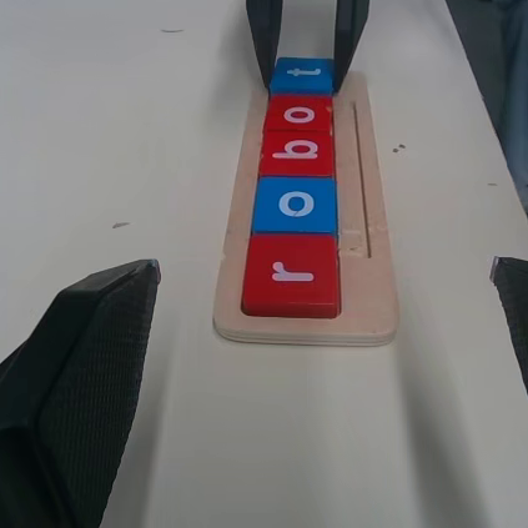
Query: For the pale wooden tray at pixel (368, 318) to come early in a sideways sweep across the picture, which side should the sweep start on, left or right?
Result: right
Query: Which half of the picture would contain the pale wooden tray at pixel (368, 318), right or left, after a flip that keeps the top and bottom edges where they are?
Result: left
